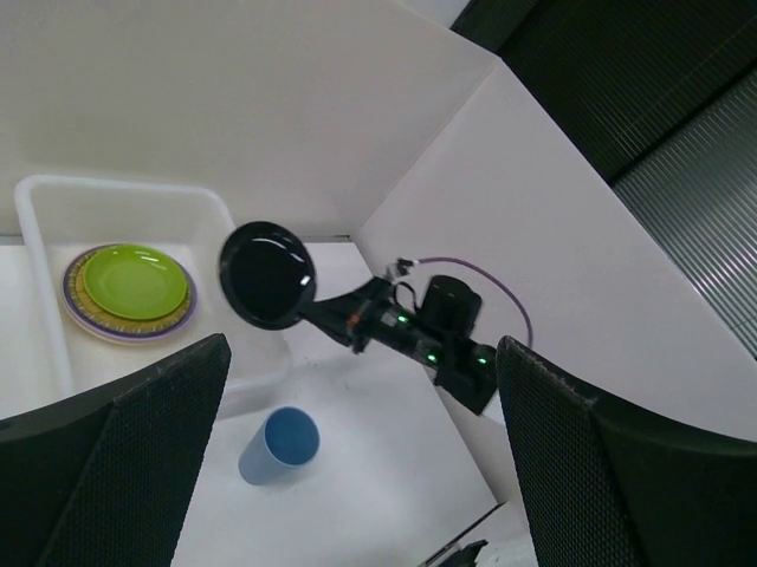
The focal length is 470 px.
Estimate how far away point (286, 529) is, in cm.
69.6
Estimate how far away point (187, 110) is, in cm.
69.7
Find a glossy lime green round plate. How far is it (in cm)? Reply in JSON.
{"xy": [133, 280], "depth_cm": 75.8}
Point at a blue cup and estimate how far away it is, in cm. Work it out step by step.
Pixel: (288, 440)
Opposite edges: (255, 485), (307, 414)
Size in the image = sqrt((307 - 255)^2 + (485 - 414)^2) = 88 px
Physical size ≈ 13.4 cm
Depth = focal length * physical size / size in the image = 470 * 13.4 / 88 = 71.6 cm
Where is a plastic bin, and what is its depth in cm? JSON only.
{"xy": [69, 215], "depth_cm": 72.0}
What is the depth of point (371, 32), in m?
0.740
